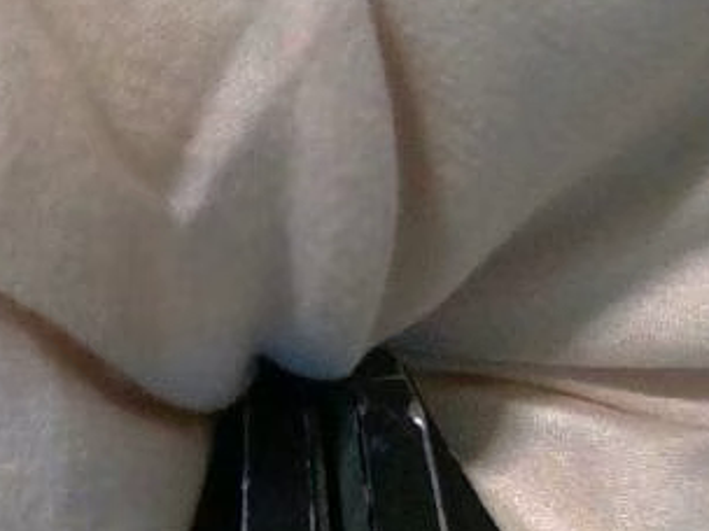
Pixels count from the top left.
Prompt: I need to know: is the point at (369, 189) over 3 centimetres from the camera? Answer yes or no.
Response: Yes

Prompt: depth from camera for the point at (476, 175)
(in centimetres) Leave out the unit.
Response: 7.2

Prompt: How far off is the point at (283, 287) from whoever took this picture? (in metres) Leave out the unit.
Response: 0.068

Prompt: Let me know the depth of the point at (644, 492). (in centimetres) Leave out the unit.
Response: 10.1

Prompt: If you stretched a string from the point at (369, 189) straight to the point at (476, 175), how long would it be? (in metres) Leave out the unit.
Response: 0.009

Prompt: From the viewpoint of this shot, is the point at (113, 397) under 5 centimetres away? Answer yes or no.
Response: No

